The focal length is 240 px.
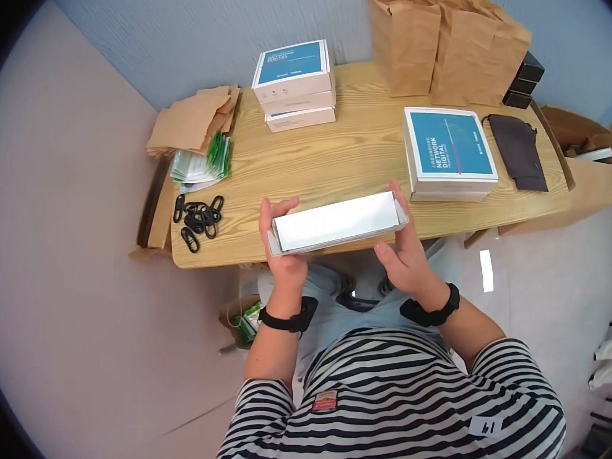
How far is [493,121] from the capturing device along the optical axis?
43.1 cm

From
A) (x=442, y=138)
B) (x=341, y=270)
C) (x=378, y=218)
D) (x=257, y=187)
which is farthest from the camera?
(x=341, y=270)

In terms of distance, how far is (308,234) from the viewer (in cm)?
32.2

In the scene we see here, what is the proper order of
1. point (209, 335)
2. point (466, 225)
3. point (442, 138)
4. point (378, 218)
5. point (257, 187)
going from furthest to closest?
point (209, 335), point (257, 187), point (466, 225), point (442, 138), point (378, 218)

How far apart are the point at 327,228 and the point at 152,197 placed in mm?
652

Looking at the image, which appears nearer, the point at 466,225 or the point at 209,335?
the point at 466,225

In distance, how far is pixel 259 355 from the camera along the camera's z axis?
372 millimetres

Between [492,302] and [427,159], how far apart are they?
120.7cm

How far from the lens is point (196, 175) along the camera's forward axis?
0.588 meters

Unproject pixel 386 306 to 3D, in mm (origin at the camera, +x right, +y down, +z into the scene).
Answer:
(214, 209, 584)

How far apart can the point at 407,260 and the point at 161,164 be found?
2.551 ft

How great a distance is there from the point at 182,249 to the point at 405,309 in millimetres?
547

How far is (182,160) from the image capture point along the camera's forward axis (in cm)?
58.4

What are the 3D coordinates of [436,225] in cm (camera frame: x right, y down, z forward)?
(28.1, -0.9, 45.0)

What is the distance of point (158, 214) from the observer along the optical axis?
2.049 feet

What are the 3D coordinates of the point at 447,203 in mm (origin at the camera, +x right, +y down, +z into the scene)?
(300, -57, 435)

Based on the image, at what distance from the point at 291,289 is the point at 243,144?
0.444 metres

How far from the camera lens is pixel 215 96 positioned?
2.114 ft

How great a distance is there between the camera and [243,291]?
1.309 meters

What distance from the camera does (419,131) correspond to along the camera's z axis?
0.388 m

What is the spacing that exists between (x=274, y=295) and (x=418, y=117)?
43.3 cm

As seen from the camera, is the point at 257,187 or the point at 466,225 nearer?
the point at 466,225
